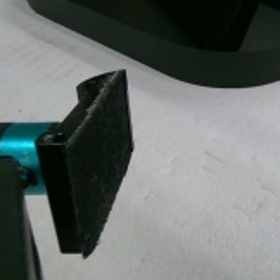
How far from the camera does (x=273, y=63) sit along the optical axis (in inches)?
9.20

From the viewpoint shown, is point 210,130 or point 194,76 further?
point 194,76

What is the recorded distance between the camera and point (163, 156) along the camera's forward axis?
216mm

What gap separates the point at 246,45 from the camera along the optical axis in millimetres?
280

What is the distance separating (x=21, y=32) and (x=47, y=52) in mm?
44

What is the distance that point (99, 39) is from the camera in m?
0.298

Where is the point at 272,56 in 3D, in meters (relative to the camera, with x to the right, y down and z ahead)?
(0.085, -0.054, 0.229)

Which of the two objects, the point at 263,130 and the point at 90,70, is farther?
the point at 90,70

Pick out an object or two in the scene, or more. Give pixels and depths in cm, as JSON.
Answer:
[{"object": "tray", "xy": [111, 21], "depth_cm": 27.2}]

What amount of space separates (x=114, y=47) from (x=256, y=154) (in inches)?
5.61

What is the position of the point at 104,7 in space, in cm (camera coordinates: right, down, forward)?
(-3.1, -11.9, 34.4)

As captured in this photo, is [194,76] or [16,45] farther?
[16,45]

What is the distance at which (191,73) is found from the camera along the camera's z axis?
250 mm

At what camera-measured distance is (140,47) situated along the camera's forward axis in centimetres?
26.7

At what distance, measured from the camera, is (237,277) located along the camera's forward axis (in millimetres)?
162

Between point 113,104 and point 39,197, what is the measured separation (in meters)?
0.122

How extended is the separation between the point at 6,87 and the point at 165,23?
5.18 inches

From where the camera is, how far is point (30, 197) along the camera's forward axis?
21.0 cm
